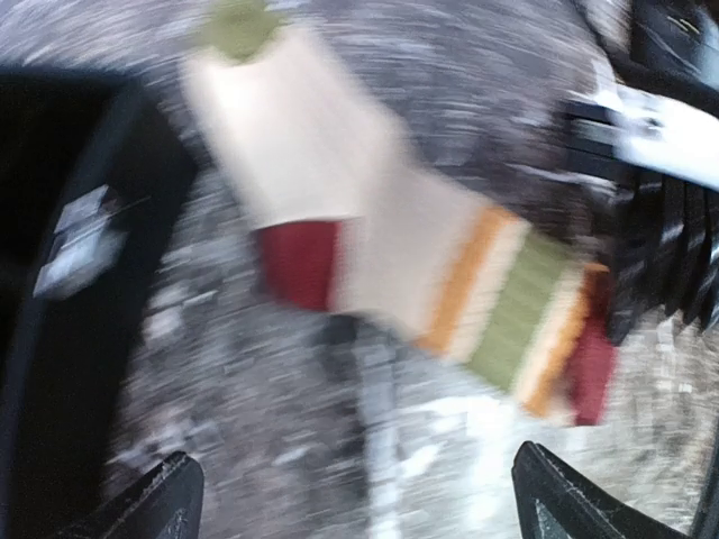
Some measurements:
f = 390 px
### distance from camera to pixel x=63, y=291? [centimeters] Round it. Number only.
10

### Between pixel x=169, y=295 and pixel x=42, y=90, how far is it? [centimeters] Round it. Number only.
11

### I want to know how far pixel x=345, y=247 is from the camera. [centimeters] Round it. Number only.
17

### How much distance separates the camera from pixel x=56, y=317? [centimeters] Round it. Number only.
10

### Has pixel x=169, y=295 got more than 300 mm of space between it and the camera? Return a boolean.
false

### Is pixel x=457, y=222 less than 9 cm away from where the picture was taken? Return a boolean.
false

